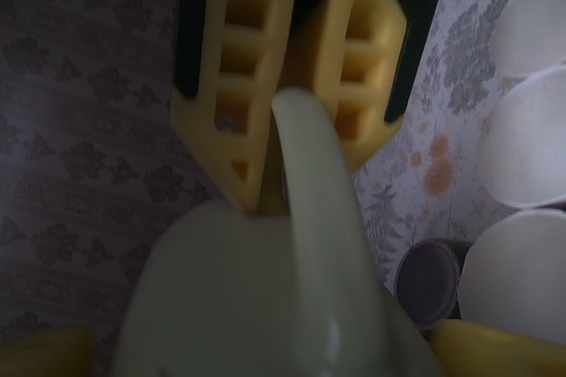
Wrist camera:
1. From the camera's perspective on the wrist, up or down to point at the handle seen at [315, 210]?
up
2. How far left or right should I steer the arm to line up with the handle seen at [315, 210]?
0.9 cm to the right
